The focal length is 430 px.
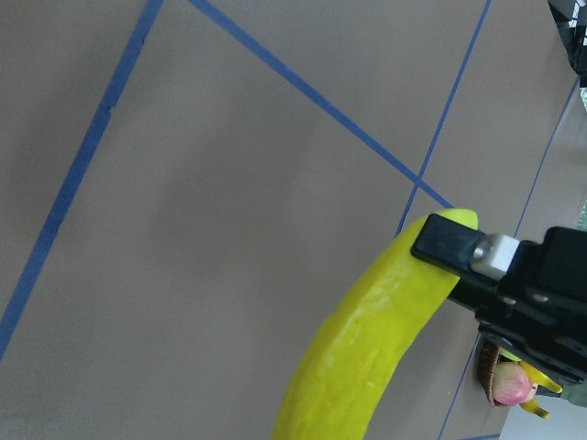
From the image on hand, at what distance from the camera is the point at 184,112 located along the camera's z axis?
0.33m

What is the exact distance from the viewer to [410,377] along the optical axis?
2.250ft

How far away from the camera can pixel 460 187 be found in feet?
2.14

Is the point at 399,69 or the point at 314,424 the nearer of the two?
the point at 314,424

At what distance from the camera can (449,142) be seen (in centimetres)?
59.9

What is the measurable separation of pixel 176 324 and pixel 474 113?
51.4 centimetres

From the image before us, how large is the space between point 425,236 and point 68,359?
10.70 inches

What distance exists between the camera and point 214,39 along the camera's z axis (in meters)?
0.33

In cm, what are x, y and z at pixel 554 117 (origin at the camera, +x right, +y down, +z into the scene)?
(51.8, -20.7, 84.2)

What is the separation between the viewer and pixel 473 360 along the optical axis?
0.85 meters

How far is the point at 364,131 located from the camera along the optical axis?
473mm

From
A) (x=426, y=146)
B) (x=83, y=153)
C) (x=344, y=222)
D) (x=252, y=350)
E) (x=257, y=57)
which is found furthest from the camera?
(x=426, y=146)

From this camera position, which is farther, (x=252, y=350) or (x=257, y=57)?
(x=252, y=350)

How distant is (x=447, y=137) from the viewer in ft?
1.94

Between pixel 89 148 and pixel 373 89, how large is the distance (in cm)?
30.4

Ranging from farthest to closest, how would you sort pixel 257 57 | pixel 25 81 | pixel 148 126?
pixel 257 57, pixel 148 126, pixel 25 81

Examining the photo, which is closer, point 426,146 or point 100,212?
point 100,212

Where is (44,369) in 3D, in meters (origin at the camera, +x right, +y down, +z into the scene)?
(-0.177, 0.106, 0.302)

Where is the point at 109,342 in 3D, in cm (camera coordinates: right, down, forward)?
(-14.3, 9.4, 33.0)

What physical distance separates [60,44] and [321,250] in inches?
12.09

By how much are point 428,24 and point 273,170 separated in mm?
279

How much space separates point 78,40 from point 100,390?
0.26 meters

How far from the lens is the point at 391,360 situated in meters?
0.19
